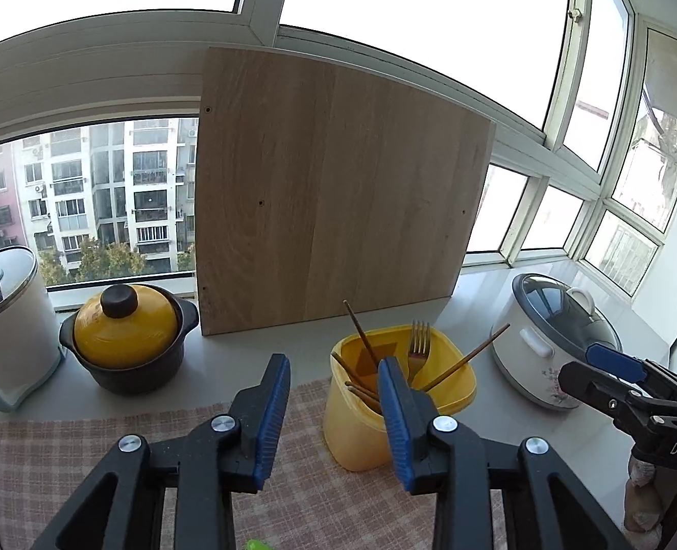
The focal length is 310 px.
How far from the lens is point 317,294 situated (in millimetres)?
522

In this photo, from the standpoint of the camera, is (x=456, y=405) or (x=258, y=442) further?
(x=456, y=405)

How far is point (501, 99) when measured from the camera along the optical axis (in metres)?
0.64

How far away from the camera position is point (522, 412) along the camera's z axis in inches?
17.15

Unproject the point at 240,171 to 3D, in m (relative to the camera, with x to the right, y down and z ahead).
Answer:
(-0.124, -0.133, 0.373)

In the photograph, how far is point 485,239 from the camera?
932 mm

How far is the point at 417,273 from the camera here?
2.035ft

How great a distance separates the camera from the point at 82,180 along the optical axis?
1.192 ft

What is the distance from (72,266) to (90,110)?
0.962ft

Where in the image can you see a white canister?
(3, 320)

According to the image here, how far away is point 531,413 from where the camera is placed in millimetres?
438

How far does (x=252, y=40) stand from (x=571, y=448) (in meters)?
0.80

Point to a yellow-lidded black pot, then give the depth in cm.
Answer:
(125, 340), 29.6 cm

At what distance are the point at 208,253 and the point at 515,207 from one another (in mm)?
938

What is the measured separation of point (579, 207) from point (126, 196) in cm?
176.0

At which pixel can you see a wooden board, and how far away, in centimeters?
(330, 192), 44.7 centimeters

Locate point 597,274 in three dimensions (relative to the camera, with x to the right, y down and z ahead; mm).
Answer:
(1323, -17, 1205)

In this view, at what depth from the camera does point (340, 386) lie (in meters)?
0.27

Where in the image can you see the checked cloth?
[74, 447]

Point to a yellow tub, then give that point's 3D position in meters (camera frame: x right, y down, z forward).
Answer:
(356, 437), at (0.018, 0.155, 0.272)

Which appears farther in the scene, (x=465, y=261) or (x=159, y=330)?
(x=465, y=261)

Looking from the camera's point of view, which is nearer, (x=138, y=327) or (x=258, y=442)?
(x=258, y=442)

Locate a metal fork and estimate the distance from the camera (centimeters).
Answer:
[419, 346], 33.8 centimeters
